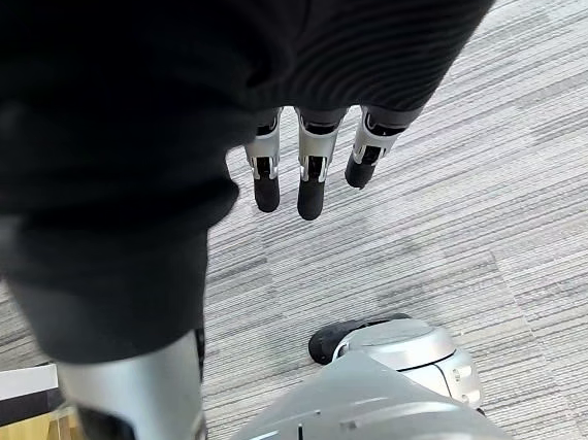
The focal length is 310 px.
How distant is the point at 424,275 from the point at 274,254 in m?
0.27

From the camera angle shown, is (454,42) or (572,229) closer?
(454,42)

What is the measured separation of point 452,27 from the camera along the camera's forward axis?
60 millimetres

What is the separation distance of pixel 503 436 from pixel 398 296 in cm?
42.0

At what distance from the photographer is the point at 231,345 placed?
23.04 inches

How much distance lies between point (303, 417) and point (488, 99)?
0.62 m

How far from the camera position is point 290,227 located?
60.6 cm

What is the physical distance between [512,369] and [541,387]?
4.2cm

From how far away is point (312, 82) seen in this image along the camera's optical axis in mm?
64

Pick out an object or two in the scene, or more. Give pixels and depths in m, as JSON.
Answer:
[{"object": "striped floor", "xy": [502, 172], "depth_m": 0.529}]

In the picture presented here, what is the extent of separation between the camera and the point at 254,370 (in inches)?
22.22

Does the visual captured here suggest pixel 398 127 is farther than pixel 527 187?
No

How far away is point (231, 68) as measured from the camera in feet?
0.15

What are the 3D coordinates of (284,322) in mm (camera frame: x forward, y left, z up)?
(570, 20, -189)

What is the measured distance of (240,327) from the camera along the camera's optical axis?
0.59 meters

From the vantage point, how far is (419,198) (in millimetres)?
555

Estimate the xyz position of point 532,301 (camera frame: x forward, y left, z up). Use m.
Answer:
(0.478, -0.362, -0.124)
